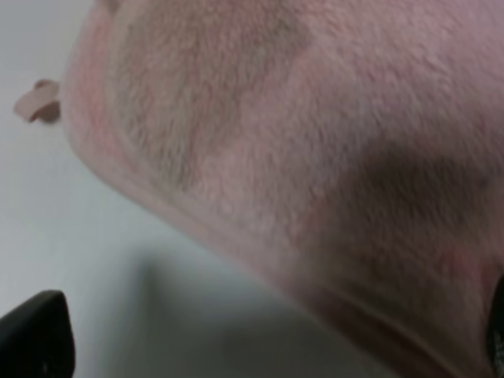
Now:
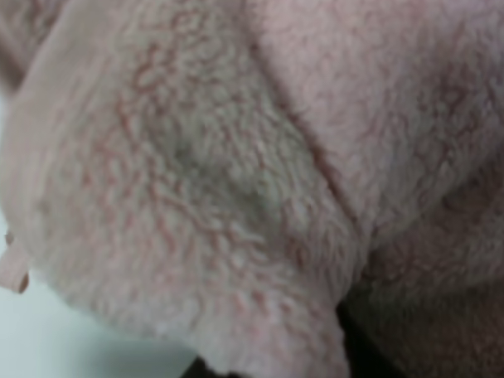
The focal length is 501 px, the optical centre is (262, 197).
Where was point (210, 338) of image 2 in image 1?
moved
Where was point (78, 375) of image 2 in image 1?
out of view
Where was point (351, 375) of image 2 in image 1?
on the gripper
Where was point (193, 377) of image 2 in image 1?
on the gripper
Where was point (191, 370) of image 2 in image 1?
on the gripper
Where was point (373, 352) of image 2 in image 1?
on the gripper
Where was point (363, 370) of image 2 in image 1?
on the gripper
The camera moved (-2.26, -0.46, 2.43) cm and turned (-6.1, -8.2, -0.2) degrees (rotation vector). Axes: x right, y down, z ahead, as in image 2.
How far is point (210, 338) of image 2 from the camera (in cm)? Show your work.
Match in image 1: it moved, so can't triangulate
Depth by eye ≈ 8.1 cm
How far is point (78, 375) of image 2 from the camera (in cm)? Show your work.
Match in image 1: out of view, so can't triangulate
Depth by eye ≈ 13.9 cm
